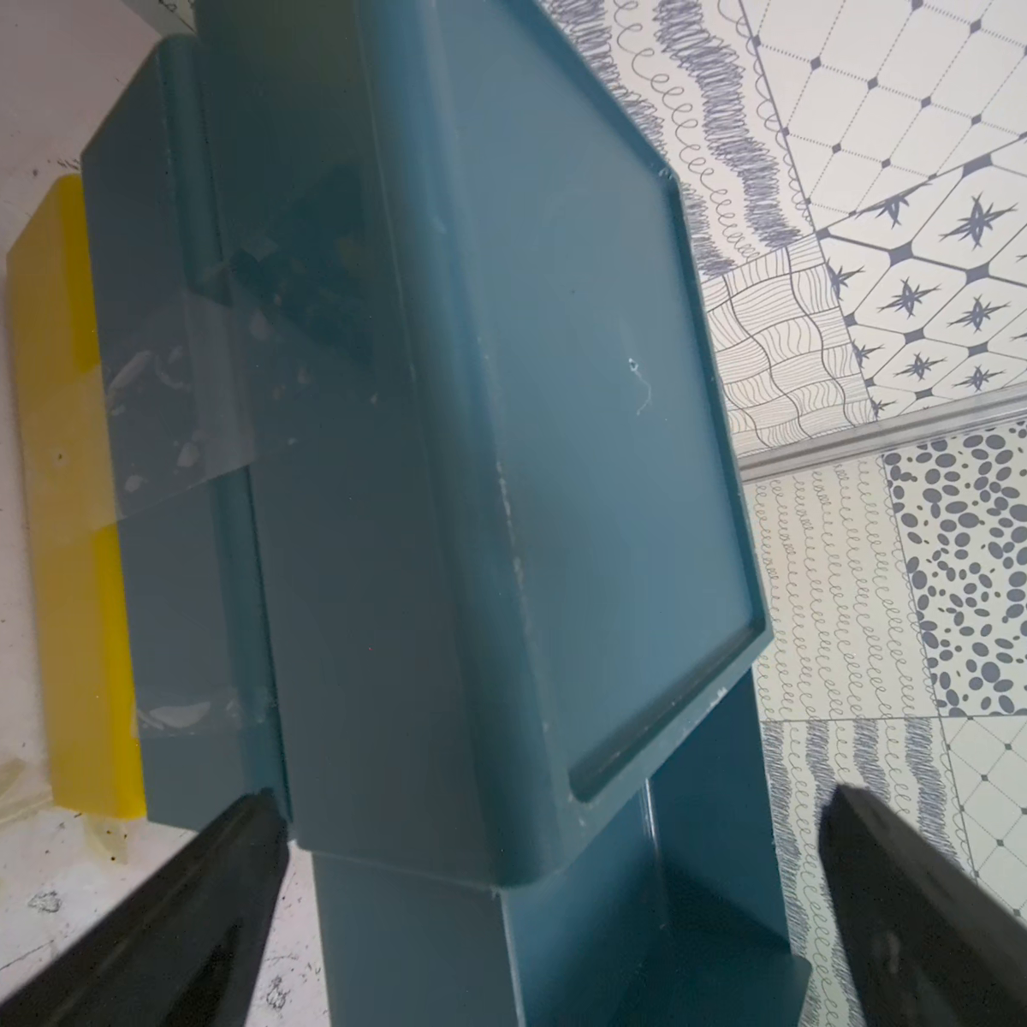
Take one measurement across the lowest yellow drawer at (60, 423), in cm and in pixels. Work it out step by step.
Physical span ~ 19.8 cm
Edges: (39, 203), (99, 815)
Span in the image = sqrt((99 - 39)**2 + (815 - 203)**2) = 615 px
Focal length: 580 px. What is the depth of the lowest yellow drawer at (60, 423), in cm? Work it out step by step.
Distance from the camera = focal length * physical span / span in the image = 580 * 19.8 / 615 = 18.7 cm
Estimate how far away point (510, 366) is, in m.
0.123
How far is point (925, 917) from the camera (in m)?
0.072
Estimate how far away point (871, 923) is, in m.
0.084
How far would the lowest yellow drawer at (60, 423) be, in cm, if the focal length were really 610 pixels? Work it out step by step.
Distance from the camera = focal length * physical span / span in the image = 610 * 19.8 / 615 = 19.6 cm
